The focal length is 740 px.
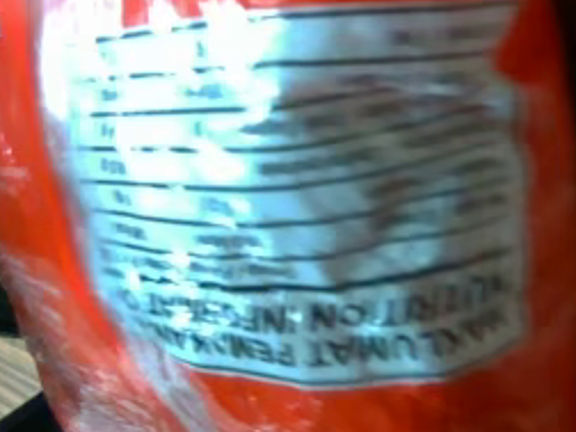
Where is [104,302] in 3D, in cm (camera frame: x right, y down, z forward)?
(-1.9, 0.9, 7.9)

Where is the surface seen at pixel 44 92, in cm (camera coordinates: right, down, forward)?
(-2.2, -1.1, 7.0)

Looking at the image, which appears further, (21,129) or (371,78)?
(21,129)

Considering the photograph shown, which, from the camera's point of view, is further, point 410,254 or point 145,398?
point 145,398

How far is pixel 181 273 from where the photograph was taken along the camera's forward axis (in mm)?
65

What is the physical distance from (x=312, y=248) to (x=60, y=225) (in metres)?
0.034

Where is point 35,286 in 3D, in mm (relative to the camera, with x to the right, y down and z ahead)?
(-31, 9, 94)

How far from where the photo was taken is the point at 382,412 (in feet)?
0.201

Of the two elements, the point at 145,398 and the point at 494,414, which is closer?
the point at 494,414

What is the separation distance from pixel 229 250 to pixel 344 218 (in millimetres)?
10

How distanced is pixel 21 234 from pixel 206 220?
3.9cm

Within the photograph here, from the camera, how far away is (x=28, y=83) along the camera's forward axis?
7.3 cm

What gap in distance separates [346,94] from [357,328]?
19 mm

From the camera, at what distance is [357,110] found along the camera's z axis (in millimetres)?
53

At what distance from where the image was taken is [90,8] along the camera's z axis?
0.062m

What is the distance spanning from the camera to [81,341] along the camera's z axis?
0.298 ft

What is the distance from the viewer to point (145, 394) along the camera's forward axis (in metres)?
0.084

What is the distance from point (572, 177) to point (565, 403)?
21mm

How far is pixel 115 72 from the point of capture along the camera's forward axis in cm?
6.2

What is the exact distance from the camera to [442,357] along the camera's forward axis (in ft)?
0.195
